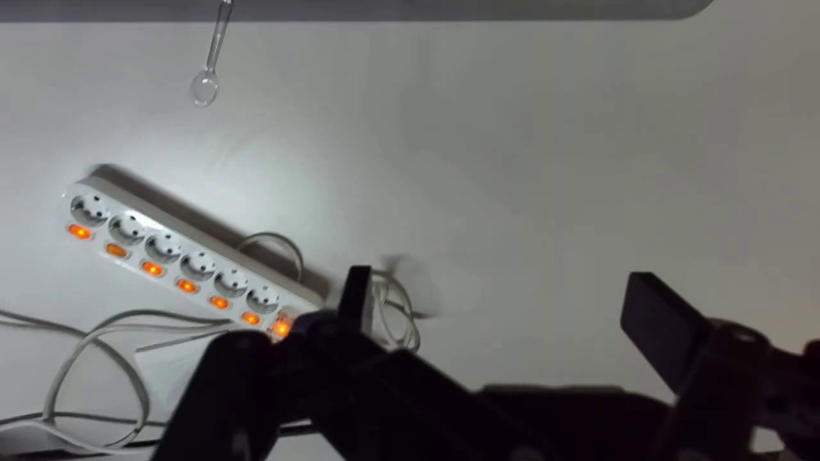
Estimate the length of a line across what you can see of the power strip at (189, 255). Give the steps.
True size ≈ 7.8 cm
Edges: (171, 289), (202, 232)
Size in pixels = √((202 − 171)² + (289 − 232)²) = 65 px
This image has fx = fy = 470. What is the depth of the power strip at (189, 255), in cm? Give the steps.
Depth = focal length × true size / size in pixels = 470 × 7.8 / 65 = 56.4 cm
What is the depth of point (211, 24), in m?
0.500
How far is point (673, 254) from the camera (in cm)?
68.2
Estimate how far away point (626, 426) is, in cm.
8.7
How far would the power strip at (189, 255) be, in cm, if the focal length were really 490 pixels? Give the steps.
Depth = focal length × true size / size in pixels = 490 × 7.8 / 65 = 58.8 cm
